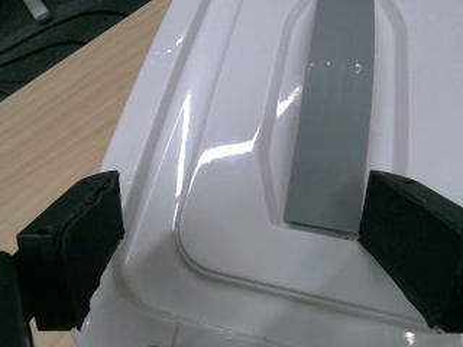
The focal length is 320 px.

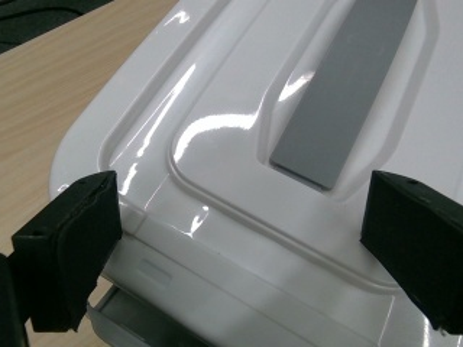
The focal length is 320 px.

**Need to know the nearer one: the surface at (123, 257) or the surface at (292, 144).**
surface at (123, 257)

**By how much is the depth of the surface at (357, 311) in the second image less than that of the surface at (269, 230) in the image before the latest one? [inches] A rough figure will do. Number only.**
1

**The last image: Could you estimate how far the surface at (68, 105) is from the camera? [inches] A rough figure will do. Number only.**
11

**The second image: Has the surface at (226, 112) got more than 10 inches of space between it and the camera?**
no

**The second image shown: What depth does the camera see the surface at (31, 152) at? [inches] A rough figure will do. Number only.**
10

